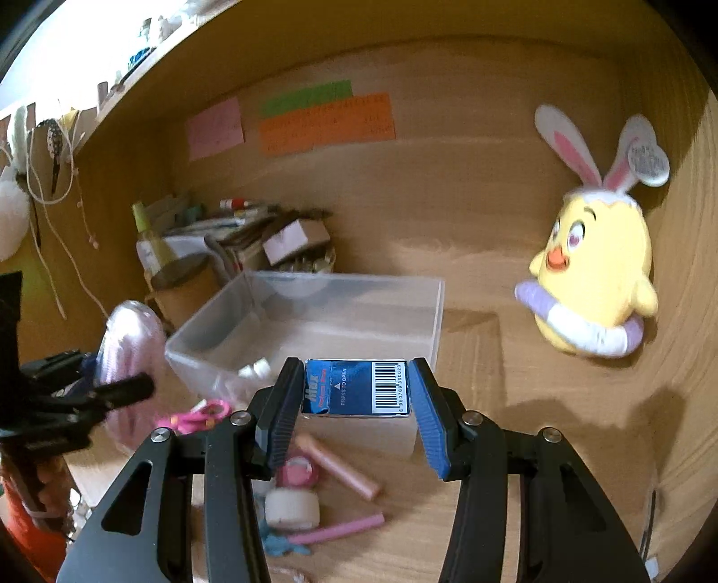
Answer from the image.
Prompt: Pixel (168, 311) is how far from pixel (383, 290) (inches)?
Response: 11.0 in or so.

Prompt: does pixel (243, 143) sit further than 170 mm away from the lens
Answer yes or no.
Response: yes

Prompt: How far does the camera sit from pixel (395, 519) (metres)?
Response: The depth is 0.152 m.

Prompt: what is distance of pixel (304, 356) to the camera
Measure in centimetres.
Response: It's 31.3 cm away.

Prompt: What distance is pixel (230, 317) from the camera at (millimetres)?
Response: It's roughly 328 mm from the lens.

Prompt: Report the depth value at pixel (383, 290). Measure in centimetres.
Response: Approximately 29.4 cm.

